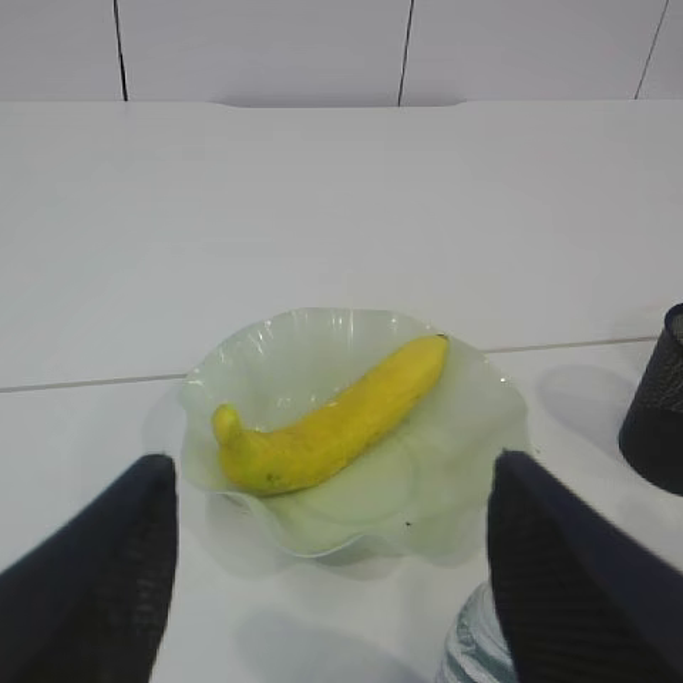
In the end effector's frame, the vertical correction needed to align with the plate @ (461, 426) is 6.4 inches down.
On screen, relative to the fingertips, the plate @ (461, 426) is higher.
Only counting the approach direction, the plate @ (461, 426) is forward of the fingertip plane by 12.4 inches.
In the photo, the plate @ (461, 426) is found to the right of the gripper.
